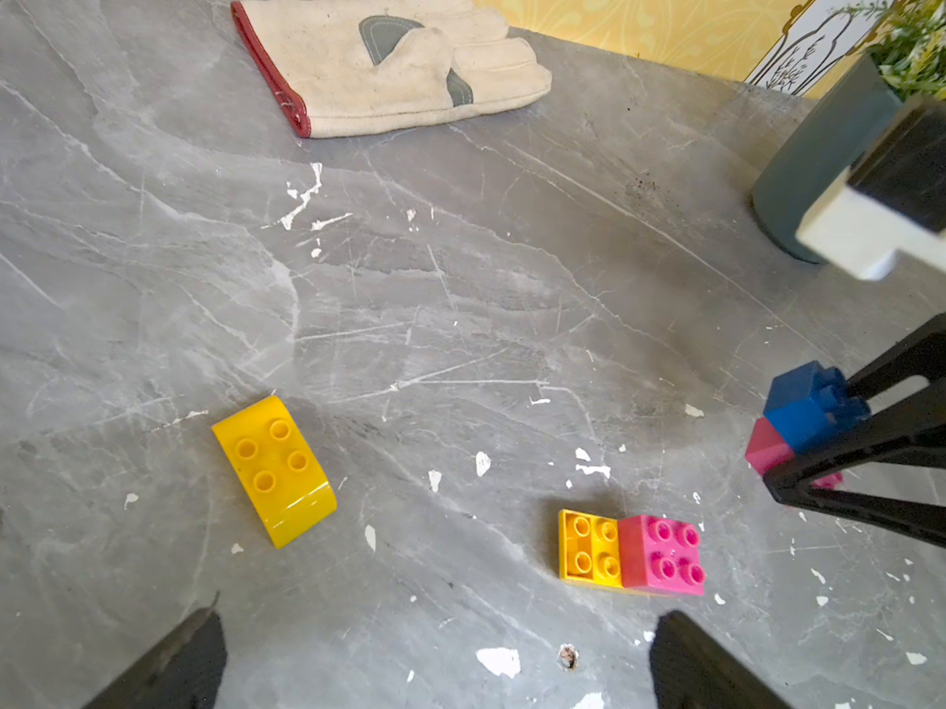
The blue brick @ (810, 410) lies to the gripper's right.
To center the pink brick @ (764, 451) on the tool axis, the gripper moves 0.154 metres right and 0.031 metres down.
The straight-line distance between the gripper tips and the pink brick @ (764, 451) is 0.191 metres.
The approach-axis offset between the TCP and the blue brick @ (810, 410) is 0.102 metres.
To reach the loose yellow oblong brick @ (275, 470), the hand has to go left.
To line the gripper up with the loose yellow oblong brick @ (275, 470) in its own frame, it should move 0.070 metres left and 0.034 metres down.
